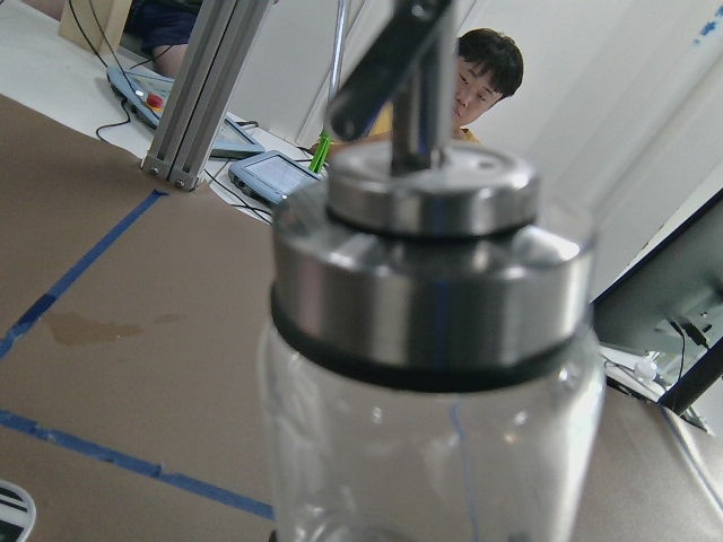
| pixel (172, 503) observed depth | 0.32 m. |
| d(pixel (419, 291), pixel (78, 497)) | 0.23 m. |
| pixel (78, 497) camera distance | 0.30 m. |
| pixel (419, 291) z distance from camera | 0.27 m. |
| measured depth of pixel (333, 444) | 0.27 m. |
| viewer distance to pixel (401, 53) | 0.27 m. |
